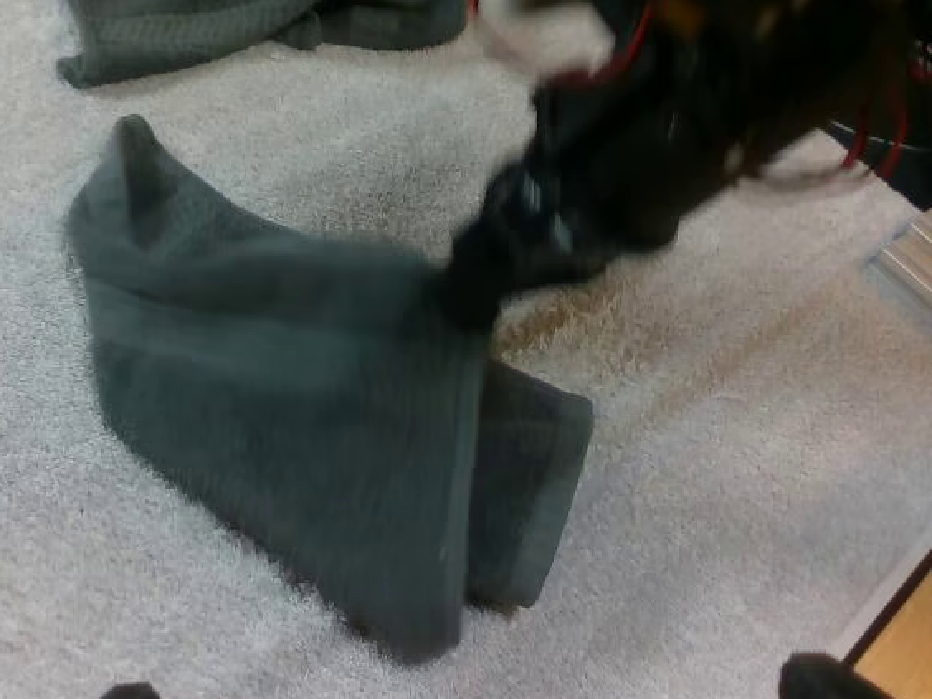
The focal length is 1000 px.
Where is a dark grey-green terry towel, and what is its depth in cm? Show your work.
Pixel: (283, 372)
Edges: (76, 200), (549, 565)
Span in pixels = sqrt((549 - 76)**2 + (565 - 200)**2) = 597 px
True span ~ 23.2 cm
Depth = focal length * true span / span in pixels = 1000 * 23.2 / 597 = 38.9 cm
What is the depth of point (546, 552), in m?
0.379
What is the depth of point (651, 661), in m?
0.367
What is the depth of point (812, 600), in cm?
40.1
